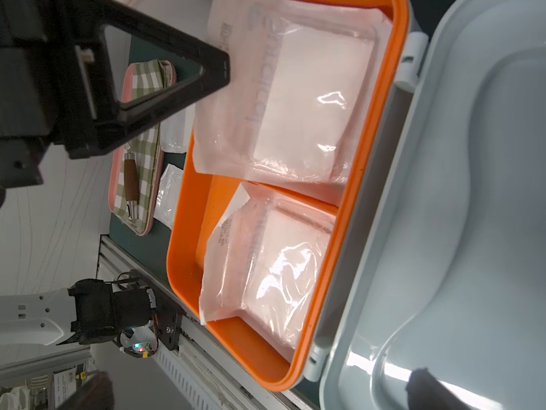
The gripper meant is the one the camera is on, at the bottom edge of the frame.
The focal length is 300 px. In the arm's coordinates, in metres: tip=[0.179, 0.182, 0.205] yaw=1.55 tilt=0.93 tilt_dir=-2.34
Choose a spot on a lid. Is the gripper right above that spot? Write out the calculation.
Lid: pixel (511, 286)
Spot straight below the gripper: (381, 337)
Offset right in the image ≈ 0.056 m
Offset up in the image ≈ 0.029 m
Image right, in the arm's axes = (cos(yaw), sin(yaw)) = (cos(1.55), sin(1.55)) = (0.021, 1.000)
Image up, in the arm's axes = (-sin(yaw), cos(yaw)) = (-1.000, 0.021)
Move = offset right × image right + offset up × image up = 0.056 × (0.021, 1.000) + 0.029 × (-1.000, 0.021) = (-0.028, 0.057) m
Goal = tip + move = (0.179, 0.182) + (-0.028, 0.057) = (0.151, 0.239) m
Length of the move = √((-0.028)² + 0.057²) = 0.064 m
Lined up (within 0.02 m)? 0.064 ≥ 0.02, so no
